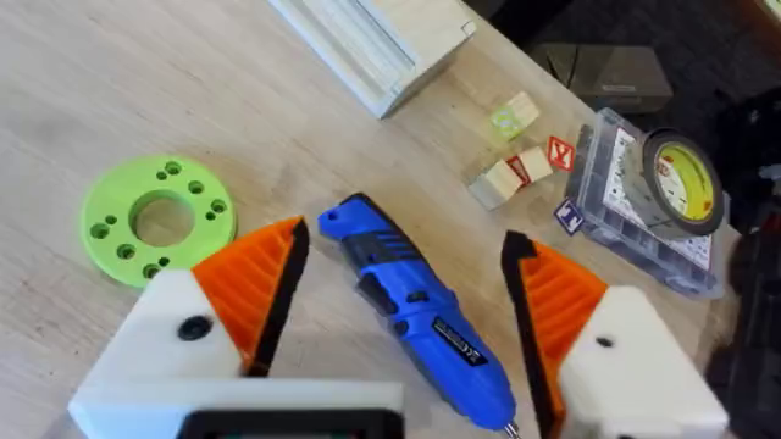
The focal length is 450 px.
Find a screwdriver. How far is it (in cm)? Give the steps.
Location: (421, 320)
Endpoints: (395, 335), (452, 291)
Apparent size = sqrt((452 - 395)^2 + (335 - 291)^2) = 72 px
Physical size ≈ 5.2 cm
Distance from the camera = focal length * physical size / apparent size = 450 * 5.2 / 72 = 32.5 cm
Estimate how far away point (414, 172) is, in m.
0.392
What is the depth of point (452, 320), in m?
0.317
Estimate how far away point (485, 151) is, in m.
0.429
